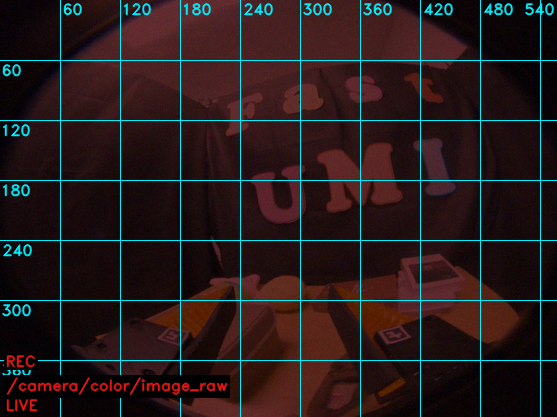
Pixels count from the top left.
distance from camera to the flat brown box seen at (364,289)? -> The depth at the flat brown box seen at (364,289) is 52.6 centimetres.
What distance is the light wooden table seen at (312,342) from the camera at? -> The depth at the light wooden table seen at (312,342) is 38.0 centimetres.
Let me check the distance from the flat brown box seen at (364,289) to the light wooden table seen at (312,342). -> The estimated distance from the light wooden table seen at (312,342) to the flat brown box seen at (364,289) is 26.2 centimetres.
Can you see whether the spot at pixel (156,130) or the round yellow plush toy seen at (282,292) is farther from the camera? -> Between the round yellow plush toy seen at (282,292) and the spot at pixel (156,130), the one that lies farther from the camera is the spot at pixel (156,130).
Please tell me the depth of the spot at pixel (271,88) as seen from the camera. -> From where the picture was taken, the spot at pixel (271,88) is about 104.0 centimetres away.
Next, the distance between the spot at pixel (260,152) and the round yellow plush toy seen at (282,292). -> A string stretched from the spot at pixel (260,152) to the round yellow plush toy seen at (282,292) would measure 87.6 centimetres.
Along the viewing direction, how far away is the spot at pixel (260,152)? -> In camera coordinates, the spot at pixel (260,152) has a depth of 108.9 centimetres.
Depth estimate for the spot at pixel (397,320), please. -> The depth at the spot at pixel (397,320) is 7.6 centimetres.
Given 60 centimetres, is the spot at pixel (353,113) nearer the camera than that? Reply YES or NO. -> NO
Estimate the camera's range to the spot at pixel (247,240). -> From where the picture was taken, the spot at pixel (247,240) is about 113.4 centimetres away.
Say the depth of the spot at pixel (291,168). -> Relative to the camera, the spot at pixel (291,168) sits at a depth of 99.3 centimetres.
